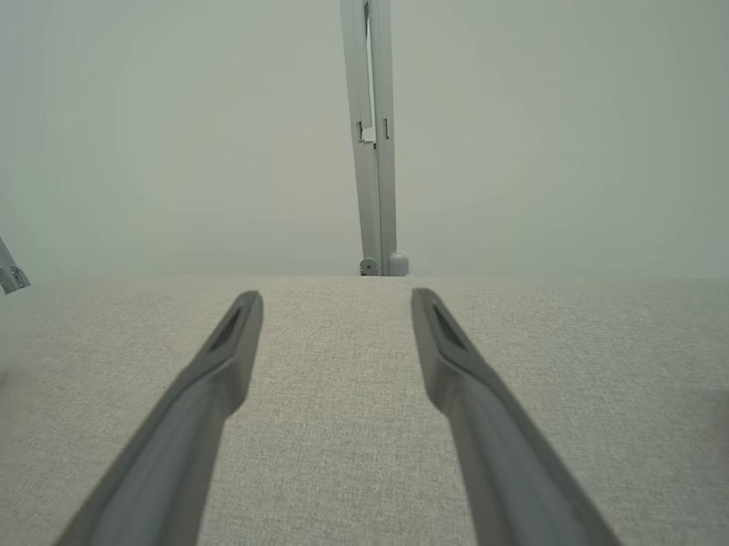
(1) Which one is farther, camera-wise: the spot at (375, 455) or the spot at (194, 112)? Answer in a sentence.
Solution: Of the spot at (375, 455) and the spot at (194, 112), the camera is farther from the spot at (194, 112).
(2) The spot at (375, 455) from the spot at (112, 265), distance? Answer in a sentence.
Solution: The straight-line distance between the spot at (375, 455) and the spot at (112, 265) is 901 millimeters.
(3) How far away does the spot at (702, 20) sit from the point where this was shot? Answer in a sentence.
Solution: From where the picture was taken, the spot at (702, 20) is about 527 millimeters away.
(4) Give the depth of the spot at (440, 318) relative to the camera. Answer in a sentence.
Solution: The distance from the camera to the spot at (440, 318) is 99 millimeters.
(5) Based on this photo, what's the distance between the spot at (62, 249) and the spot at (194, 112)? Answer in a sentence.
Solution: The distance separating the spot at (62, 249) and the spot at (194, 112) is roughly 546 millimeters.
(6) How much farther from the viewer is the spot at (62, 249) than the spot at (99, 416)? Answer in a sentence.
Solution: Depth-wise, the spot at (62, 249) exceeds the spot at (99, 416) by 592 millimeters.
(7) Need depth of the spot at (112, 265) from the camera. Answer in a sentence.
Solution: The z-distance from the camera to the spot at (112, 265) is 870 millimeters.
